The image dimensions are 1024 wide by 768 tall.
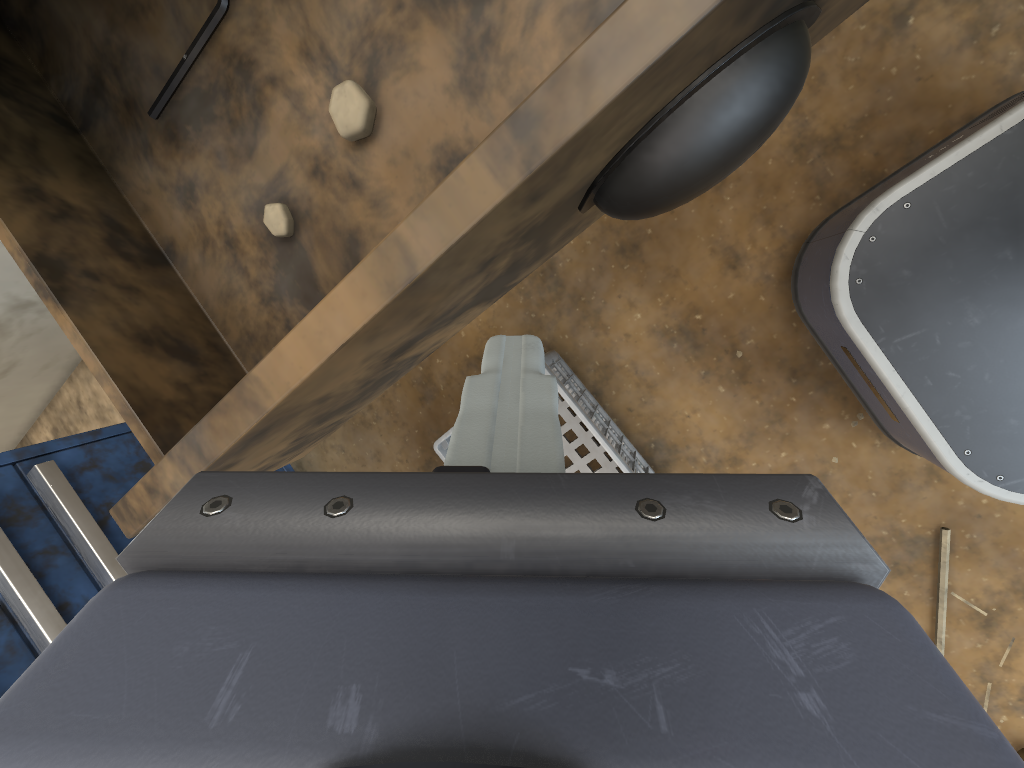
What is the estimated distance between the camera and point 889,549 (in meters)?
0.861

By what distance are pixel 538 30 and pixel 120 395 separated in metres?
0.289

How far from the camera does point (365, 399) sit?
0.914 feet

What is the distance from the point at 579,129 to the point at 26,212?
32.6 centimetres

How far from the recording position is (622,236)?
0.893m

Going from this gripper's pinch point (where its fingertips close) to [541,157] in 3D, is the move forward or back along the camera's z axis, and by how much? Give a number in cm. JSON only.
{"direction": "back", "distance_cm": 3.7}

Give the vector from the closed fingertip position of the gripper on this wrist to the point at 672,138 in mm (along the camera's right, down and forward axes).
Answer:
(55, -77, -9)

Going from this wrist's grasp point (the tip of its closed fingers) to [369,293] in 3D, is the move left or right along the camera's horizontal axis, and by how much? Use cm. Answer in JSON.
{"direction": "left", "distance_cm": 5.0}

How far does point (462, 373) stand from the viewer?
3.465 ft

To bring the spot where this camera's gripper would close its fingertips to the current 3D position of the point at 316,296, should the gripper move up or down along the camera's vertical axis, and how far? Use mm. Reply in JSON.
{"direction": "up", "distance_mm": 47}

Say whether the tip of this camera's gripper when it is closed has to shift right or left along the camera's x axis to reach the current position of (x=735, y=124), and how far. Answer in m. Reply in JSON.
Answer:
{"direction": "right", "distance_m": 0.076}

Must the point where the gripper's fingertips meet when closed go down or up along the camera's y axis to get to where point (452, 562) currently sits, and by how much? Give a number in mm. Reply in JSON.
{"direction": "down", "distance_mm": 35}

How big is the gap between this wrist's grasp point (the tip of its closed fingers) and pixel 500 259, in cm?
5.0

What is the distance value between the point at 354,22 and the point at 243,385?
21.0cm

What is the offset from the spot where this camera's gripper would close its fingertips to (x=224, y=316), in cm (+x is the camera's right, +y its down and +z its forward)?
(-20.2, -3.8, 14.4)

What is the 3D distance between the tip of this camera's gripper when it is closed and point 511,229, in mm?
48

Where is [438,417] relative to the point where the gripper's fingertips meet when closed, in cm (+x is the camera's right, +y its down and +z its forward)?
(-18.5, 9.3, 93.5)

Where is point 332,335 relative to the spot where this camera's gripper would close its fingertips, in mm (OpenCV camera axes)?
(-66, -8, -4)

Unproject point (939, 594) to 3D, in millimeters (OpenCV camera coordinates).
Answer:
(817, 403, 842)

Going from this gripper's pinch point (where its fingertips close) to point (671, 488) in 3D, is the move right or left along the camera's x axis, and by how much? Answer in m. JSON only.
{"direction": "right", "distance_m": 0.025}
